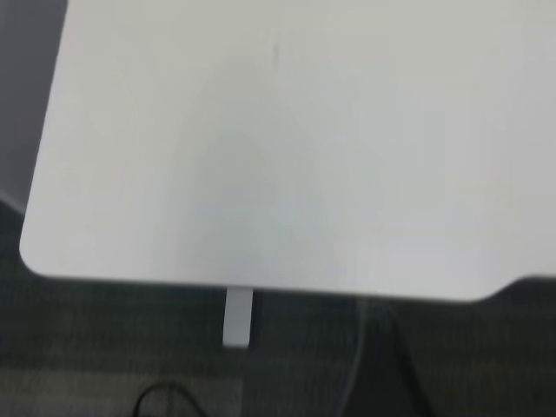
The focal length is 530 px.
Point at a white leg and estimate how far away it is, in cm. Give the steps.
Location: (236, 334)
Edges: (224, 317), (250, 319)
Apparent span = √((250 − 224)² + (319 − 317)²) = 26 px
Physical span ≈ 6.1 cm
Distance = focal length × physical span ÷ apparent span = 530 × 6.1 ÷ 26 = 124.3 cm
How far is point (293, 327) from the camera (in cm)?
123.9
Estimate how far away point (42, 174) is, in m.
0.503
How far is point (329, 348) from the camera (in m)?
1.224
